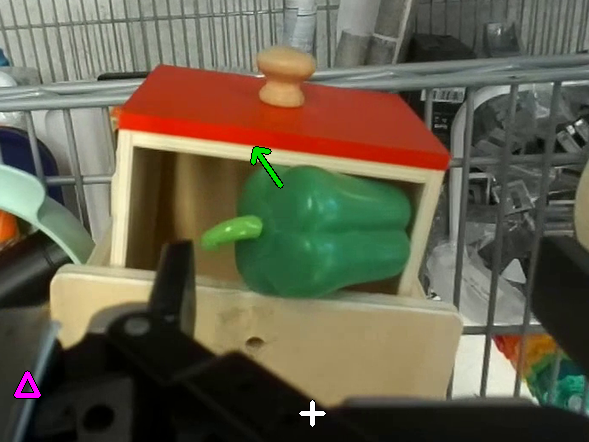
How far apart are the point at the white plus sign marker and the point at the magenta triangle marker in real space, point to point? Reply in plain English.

I'd say 4.5 centimetres.

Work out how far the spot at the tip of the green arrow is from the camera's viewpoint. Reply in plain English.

Somewhere near 20.9 centimetres.

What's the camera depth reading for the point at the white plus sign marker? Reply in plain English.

Depth: 8.6 centimetres.

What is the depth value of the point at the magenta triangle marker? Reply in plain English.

Around 9.6 centimetres.

